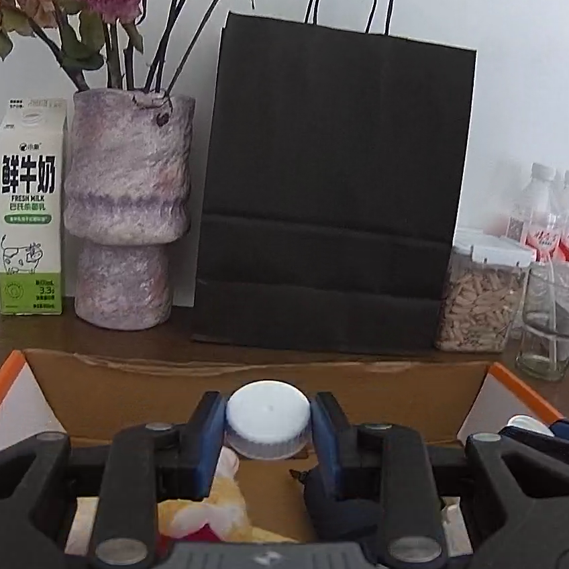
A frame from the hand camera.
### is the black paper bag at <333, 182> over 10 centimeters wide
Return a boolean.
true

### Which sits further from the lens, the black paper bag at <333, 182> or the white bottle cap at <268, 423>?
It's the black paper bag.

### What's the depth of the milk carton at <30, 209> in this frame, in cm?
The camera is 47.6 centimeters from the milk carton at <30, 209>.

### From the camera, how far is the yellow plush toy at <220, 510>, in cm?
I'd estimate 18.0 centimeters.

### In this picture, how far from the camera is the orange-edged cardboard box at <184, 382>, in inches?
Maybe 12.0 inches.

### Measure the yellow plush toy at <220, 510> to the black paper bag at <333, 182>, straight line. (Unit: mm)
Looks like 356 millimeters.

